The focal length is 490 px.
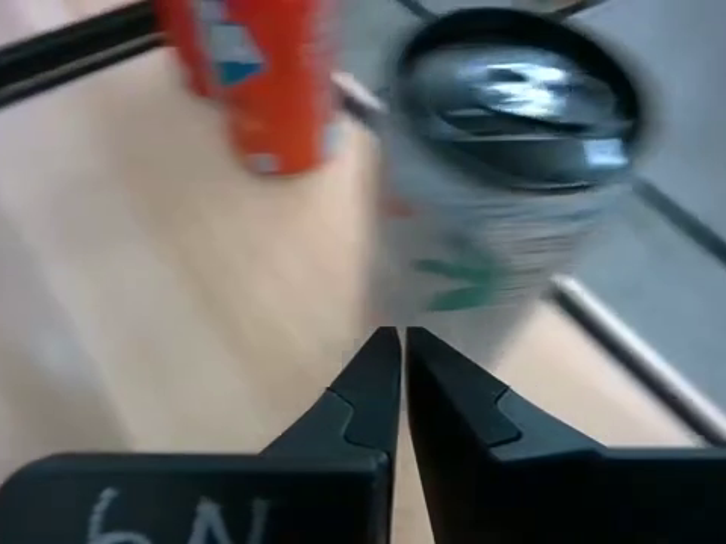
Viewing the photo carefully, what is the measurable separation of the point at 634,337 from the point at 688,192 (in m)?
1.48

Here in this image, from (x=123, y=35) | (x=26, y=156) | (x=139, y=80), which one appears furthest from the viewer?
(x=123, y=35)

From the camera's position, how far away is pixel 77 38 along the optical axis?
0.38m

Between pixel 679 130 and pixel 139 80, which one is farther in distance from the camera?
pixel 679 130

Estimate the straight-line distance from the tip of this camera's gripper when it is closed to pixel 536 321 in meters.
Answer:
0.15

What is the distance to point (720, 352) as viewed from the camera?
3.934 feet

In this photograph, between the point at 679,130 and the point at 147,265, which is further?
the point at 679,130

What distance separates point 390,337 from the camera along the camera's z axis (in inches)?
3.86

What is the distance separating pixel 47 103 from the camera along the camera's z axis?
0.31m

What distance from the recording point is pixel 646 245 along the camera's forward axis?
1.36 metres

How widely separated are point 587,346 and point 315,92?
0.18 meters

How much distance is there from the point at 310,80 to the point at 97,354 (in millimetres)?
162

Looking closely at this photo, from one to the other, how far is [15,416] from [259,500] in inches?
11.16

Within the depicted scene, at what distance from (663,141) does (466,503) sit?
1.84 m

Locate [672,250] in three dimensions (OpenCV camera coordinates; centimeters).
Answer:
(86.2, -6.1, 135.6)

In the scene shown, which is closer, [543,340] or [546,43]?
[546,43]

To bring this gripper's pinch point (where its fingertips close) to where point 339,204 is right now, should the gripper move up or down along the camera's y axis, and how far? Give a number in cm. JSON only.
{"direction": "up", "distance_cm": 5.5}

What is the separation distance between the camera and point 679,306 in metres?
1.26

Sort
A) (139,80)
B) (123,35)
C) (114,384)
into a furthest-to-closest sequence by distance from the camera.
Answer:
(123,35) > (139,80) > (114,384)

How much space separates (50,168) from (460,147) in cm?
27.1

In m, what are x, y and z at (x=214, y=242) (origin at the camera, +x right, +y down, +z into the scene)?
(-0.079, -0.016, 0.260)

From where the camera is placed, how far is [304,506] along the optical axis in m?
0.04

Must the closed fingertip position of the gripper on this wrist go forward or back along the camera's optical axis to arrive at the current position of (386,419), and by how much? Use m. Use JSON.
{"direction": "back", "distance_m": 0.044}

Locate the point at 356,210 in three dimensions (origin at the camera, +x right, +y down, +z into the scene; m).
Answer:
(-0.004, -0.034, 0.273)

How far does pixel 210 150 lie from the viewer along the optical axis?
29.3cm

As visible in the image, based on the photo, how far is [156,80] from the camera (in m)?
0.32

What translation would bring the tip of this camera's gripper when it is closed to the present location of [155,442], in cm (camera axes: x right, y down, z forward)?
(-9.9, 5.5, 9.9)
